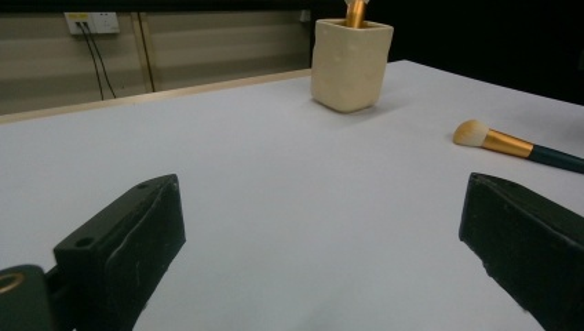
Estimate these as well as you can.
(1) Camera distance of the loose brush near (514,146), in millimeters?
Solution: around 329 mm
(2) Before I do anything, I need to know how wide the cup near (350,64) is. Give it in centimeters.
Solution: around 9.4 cm
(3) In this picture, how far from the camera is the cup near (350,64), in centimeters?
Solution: around 37.0 cm
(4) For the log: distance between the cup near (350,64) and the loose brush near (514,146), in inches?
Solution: around 8.2 in
